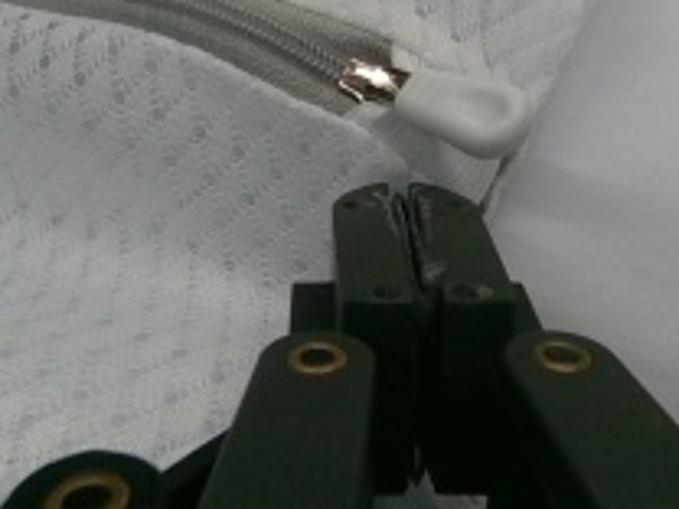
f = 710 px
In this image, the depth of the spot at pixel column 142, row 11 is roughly 10.8 centimetres.
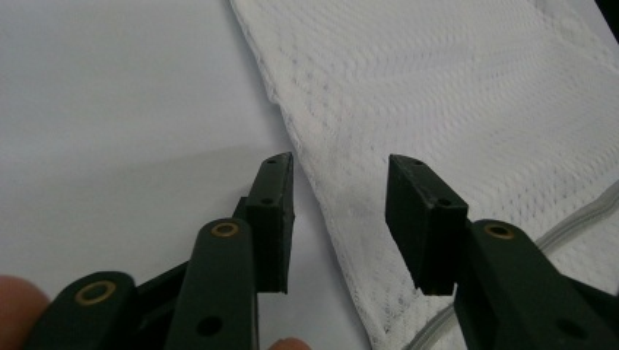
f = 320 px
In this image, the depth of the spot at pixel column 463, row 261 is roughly 7.2 centimetres.
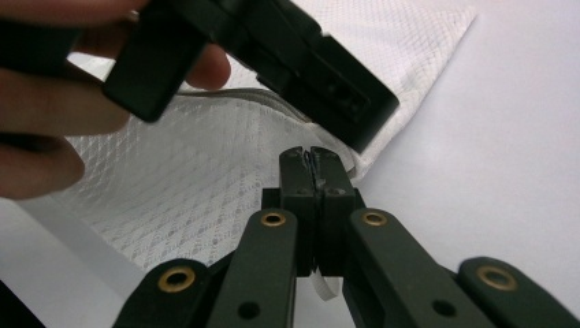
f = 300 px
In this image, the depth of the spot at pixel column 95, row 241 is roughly 15.8 centimetres.
